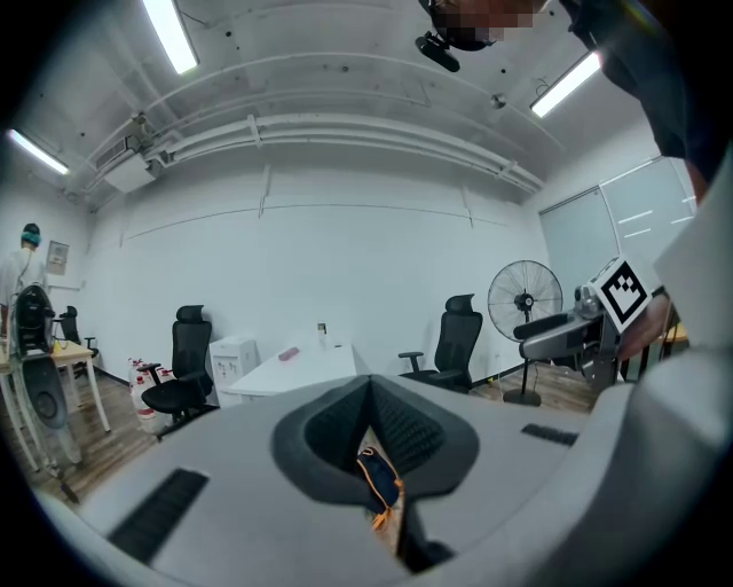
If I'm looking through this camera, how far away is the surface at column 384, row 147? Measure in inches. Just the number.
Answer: 57.2
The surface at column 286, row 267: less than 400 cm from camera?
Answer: yes
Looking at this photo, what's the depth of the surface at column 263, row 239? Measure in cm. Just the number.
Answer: 150.2
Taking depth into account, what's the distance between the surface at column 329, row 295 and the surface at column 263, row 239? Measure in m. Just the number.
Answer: 0.862
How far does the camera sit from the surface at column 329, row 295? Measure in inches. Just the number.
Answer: 61.9
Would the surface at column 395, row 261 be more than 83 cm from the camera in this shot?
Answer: yes
